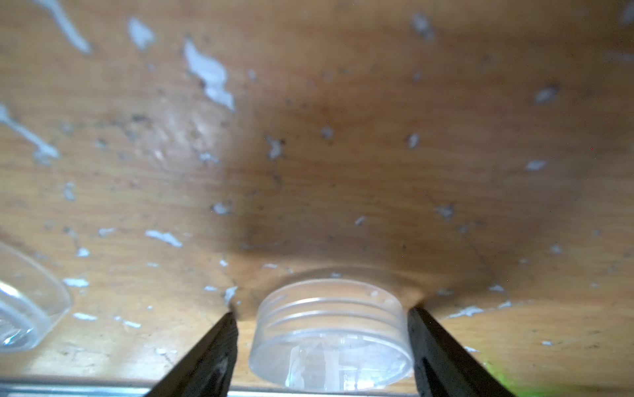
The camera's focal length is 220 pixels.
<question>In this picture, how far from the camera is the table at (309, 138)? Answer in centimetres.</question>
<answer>4.8</answer>
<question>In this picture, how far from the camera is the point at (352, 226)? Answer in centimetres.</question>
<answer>6.4</answer>
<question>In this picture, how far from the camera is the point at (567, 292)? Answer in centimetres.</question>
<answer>8.6</answer>
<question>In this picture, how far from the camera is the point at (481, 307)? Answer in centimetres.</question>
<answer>9.3</answer>
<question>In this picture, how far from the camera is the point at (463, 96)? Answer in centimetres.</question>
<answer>4.3</answer>
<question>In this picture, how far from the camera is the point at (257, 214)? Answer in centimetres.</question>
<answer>6.1</answer>
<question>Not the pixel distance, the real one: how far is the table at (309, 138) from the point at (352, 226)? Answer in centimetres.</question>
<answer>2.8</answer>
